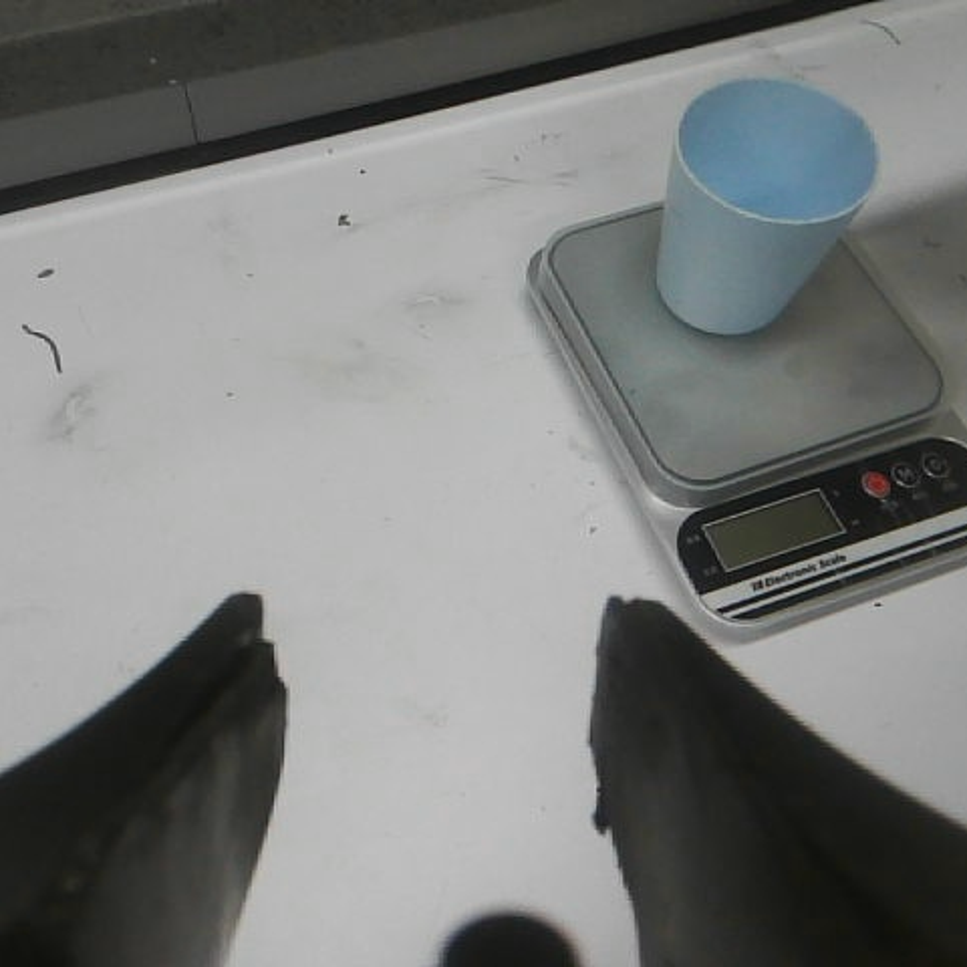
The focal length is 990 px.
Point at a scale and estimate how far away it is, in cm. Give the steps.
Location: (804, 474)
Edges: (623, 470), (906, 323)
Apparent size = sqrt((906 - 623)**2 + (470 - 323)**2) = 319 px
Physical size ~ 14.3 cm
Distance from the camera = focal length * physical size / apparent size = 990 * 14.3 / 319 = 44.4 cm
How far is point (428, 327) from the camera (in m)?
0.471
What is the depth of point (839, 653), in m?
0.392
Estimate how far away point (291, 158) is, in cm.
52.6
